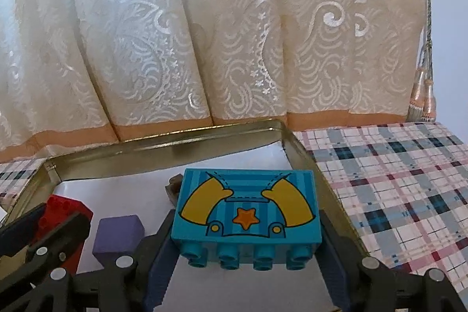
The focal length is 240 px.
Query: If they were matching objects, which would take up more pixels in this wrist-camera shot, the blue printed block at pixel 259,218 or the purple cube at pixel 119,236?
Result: The blue printed block
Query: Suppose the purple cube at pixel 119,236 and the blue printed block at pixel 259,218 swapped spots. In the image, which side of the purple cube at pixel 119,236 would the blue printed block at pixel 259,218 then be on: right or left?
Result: Left
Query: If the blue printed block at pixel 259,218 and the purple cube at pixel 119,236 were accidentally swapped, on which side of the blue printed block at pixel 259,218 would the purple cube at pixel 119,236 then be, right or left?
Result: Right
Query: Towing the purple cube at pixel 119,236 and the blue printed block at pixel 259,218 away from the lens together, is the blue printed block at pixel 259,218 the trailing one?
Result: Yes
